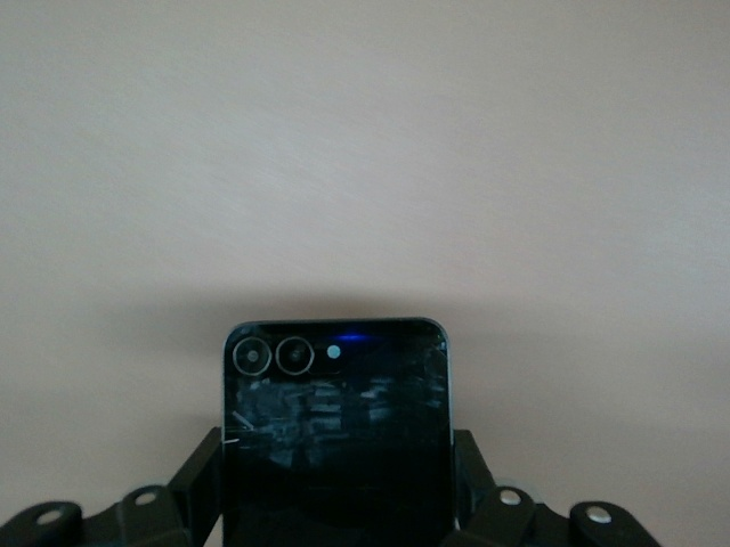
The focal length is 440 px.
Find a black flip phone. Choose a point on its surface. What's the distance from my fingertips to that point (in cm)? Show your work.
Where the fingertips would meet: at (340, 445), depth ≈ 16.4 cm
Black flip phone: at (338, 433), depth ≈ 13.4 cm
Ahead = object depth − fingertip depth = 13.4 − 16.4 = -3.0 cm
Right of the fingertips ≈ 0.1 cm
Down from the fingertips ≈ -1.5 cm
Straight-line distance = √(ahead² + right² + down²) = √((-3.0)² + 0.1² + (-1.5)²) = 3.4 cm
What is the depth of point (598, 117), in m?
0.217
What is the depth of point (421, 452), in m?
0.134
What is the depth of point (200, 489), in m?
0.125
